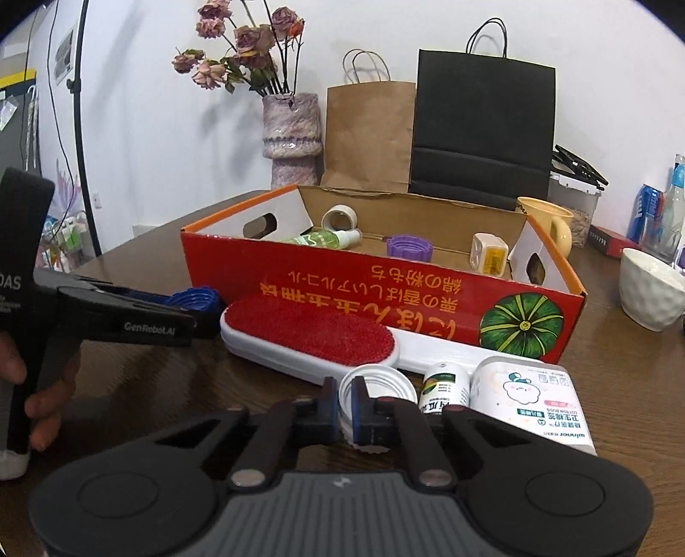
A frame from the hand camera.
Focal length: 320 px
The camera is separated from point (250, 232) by 0.341 m.
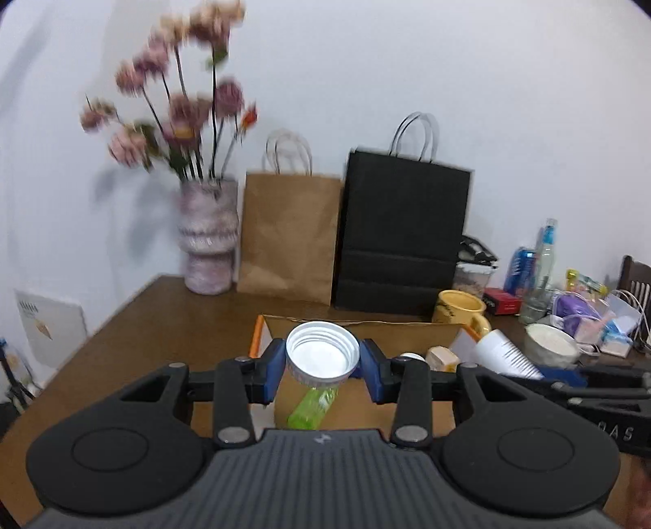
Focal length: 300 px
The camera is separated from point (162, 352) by 0.409 m.
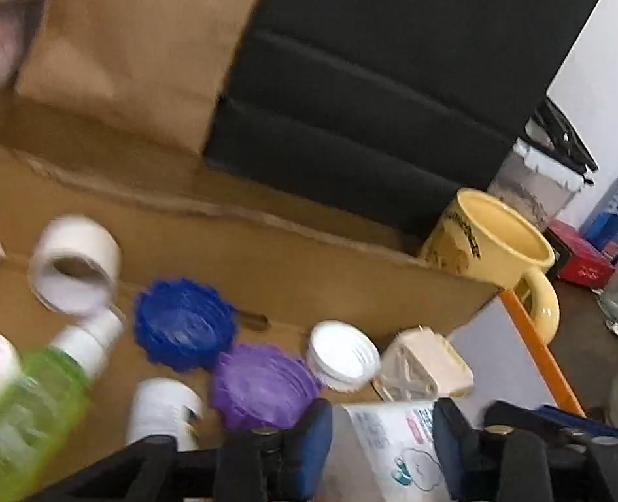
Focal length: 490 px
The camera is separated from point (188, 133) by 0.421 m.
